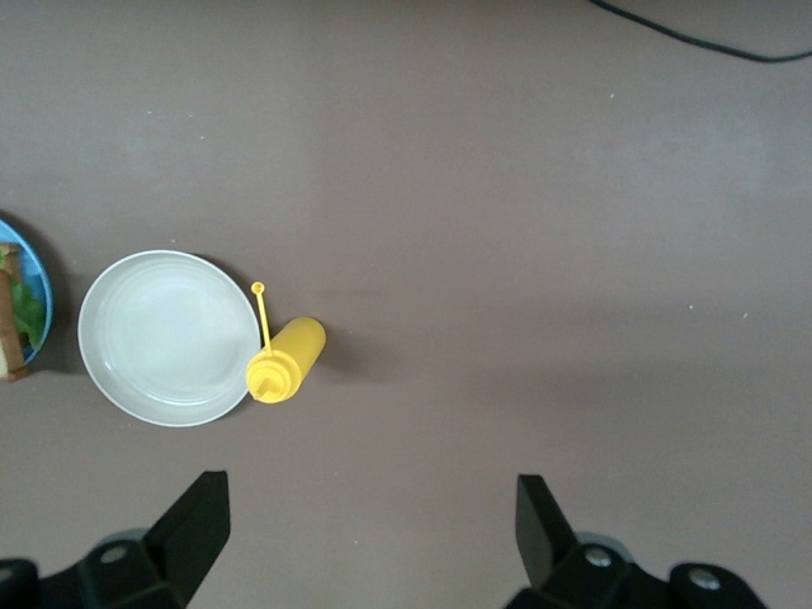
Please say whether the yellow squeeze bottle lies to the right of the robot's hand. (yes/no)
No.
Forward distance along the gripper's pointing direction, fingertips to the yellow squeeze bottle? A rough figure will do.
About 0.24 m.
